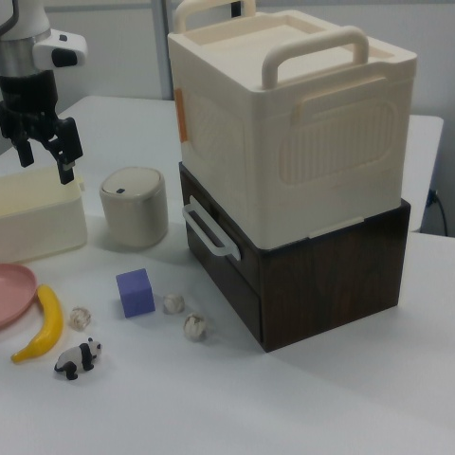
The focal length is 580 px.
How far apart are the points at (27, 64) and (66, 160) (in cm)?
13.9
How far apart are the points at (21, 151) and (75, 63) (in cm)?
19.0
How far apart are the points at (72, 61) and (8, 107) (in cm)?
11.5
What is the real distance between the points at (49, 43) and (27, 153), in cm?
20.9
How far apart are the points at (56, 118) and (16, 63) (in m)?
0.097
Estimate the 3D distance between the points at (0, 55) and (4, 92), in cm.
6.1
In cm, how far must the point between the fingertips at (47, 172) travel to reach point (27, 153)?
4.9
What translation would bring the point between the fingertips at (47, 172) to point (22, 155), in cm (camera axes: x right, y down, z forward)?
-4.1, -2.7, 0.7
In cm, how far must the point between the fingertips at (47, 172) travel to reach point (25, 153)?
5.0
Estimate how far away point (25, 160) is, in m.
0.895
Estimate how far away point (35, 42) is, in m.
0.731
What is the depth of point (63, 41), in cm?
75.0
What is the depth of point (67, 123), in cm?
78.7
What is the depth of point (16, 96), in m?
0.770
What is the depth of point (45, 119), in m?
0.795
